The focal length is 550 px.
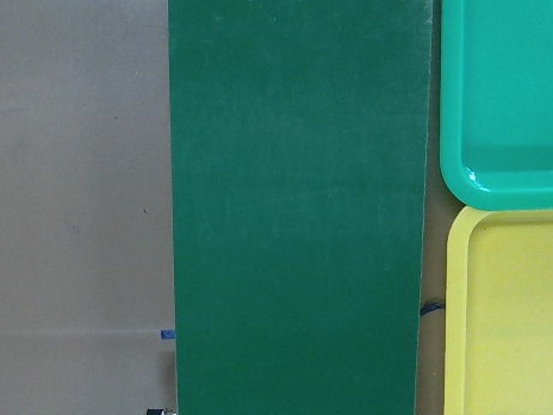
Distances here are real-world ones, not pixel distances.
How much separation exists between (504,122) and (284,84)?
0.565 feet

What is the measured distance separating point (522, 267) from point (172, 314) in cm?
25.9

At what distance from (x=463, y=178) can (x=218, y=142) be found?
0.16m

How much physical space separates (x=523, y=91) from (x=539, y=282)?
0.14 m

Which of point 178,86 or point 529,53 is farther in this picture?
point 529,53

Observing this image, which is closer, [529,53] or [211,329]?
[211,329]

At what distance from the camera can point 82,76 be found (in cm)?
38.1

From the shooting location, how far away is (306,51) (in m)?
0.31

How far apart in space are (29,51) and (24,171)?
0.266 ft

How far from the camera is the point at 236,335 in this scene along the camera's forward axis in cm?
33.0

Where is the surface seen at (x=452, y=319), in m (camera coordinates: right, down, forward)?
(0.121, 0.077, 0.377)

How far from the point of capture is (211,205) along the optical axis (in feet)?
1.05

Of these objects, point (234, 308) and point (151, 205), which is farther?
point (151, 205)

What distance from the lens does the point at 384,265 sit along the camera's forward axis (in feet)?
1.08

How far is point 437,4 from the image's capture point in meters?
0.36

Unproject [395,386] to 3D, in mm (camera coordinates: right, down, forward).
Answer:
(74, 111, 338)

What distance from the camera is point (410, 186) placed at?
324 millimetres

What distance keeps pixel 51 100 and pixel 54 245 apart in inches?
3.97

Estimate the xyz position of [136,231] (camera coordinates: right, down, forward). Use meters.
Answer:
(-0.100, 0.018, 0.394)

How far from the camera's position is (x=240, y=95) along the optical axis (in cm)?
31.5

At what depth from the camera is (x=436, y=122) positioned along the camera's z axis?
0.38m
